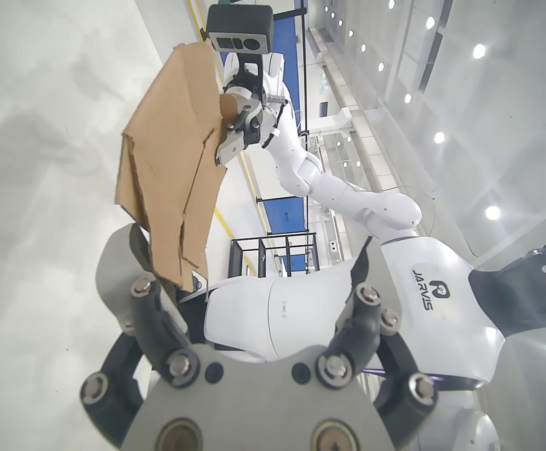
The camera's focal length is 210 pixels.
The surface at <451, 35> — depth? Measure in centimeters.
262.9 cm
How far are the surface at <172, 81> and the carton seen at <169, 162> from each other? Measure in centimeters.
5.1 cm
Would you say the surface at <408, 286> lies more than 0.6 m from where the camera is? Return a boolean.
False
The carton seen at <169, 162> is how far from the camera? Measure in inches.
5.3 in
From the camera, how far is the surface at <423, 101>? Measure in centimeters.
348.7 cm
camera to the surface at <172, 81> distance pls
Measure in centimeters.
12.6 cm
